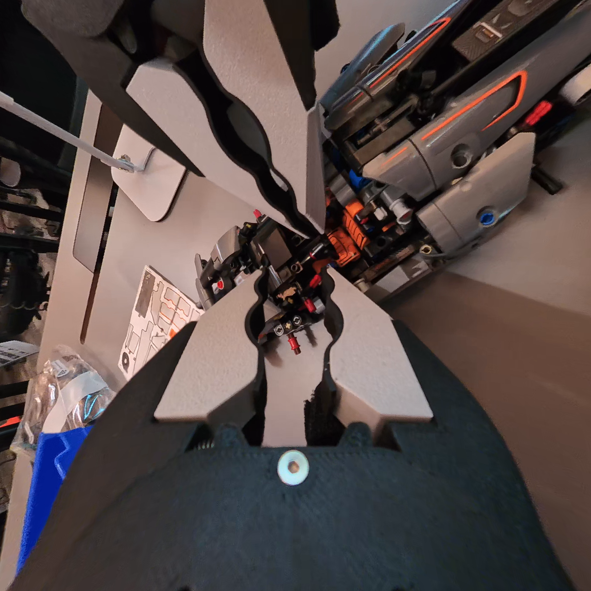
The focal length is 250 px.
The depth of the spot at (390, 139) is 108 mm.
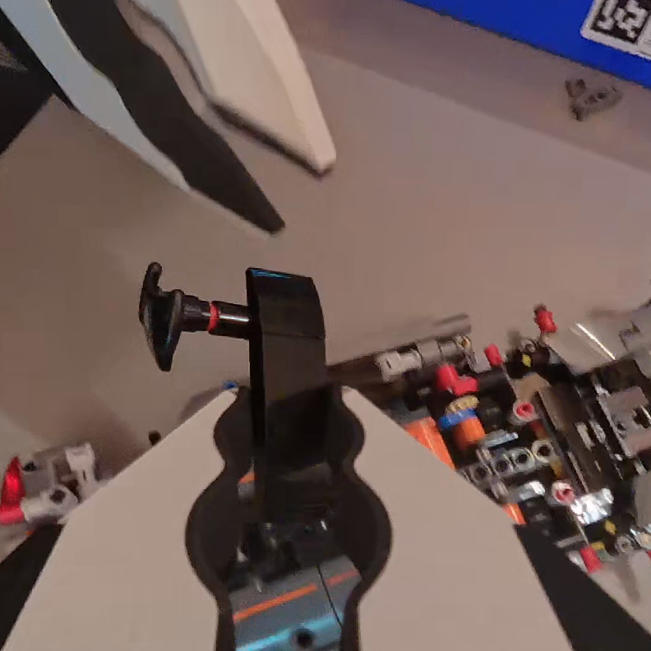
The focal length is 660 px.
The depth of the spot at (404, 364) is 243 mm.
